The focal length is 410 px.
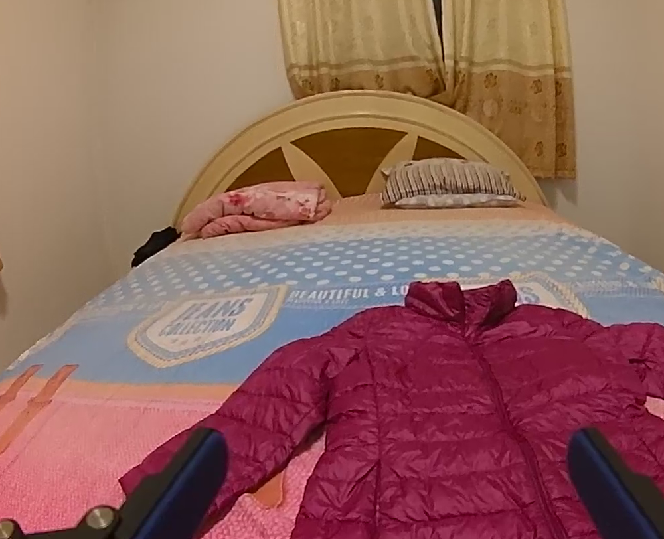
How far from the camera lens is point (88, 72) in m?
1.956

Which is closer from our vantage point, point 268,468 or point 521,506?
point 521,506

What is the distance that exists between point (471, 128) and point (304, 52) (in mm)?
927

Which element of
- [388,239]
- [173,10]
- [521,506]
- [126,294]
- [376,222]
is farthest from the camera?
[173,10]

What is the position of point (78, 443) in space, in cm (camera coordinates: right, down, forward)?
(-35.8, 21.9, 43.7)

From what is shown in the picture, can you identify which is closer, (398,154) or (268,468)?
(268,468)

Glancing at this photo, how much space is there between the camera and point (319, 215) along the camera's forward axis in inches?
62.88

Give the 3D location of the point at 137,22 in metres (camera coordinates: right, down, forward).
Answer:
(-1.226, -1.500, 1.907)

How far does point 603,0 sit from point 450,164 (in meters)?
1.455

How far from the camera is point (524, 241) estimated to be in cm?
113.0

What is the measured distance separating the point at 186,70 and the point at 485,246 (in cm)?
187.0

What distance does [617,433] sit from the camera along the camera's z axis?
0.323 meters

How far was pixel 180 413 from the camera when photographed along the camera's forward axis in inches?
19.57

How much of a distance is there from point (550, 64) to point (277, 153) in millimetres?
1477

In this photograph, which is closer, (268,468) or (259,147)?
(268,468)

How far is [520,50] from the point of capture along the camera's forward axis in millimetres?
1710

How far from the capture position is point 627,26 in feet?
4.956

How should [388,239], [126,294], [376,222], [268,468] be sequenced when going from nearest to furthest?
[268,468]
[126,294]
[388,239]
[376,222]

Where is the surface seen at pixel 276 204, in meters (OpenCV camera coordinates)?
(-0.213, -0.248, 1.514)

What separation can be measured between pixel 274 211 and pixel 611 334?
1235 millimetres

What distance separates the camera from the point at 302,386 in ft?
1.569

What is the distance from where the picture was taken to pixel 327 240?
1291mm

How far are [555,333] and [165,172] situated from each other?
212.9 centimetres
